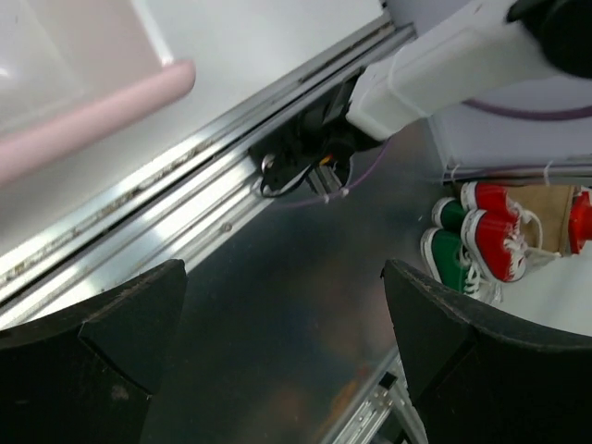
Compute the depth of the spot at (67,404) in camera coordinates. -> 7.5 cm, roughly.
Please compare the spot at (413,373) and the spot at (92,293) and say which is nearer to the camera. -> The spot at (413,373), it seems.
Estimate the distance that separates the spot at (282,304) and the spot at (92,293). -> ~24.7 cm
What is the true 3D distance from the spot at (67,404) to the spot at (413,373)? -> It comes to 9.5 cm.
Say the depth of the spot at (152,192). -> 40.5 cm or so.
